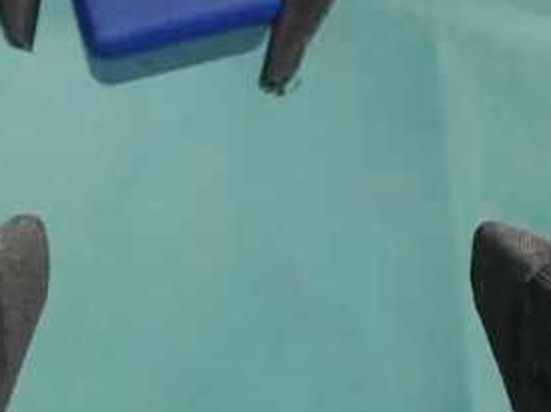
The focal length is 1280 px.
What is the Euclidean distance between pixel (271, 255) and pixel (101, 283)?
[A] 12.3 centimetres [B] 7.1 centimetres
[B]
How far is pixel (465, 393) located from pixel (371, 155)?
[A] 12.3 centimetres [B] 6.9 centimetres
[A]
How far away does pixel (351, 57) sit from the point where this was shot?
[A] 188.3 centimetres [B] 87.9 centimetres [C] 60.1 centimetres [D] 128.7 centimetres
[C]
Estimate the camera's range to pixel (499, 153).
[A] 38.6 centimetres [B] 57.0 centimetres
[B]
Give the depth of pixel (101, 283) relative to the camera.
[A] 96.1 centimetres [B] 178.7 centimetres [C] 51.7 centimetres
[C]
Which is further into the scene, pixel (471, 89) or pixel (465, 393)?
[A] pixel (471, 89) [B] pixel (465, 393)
[A]
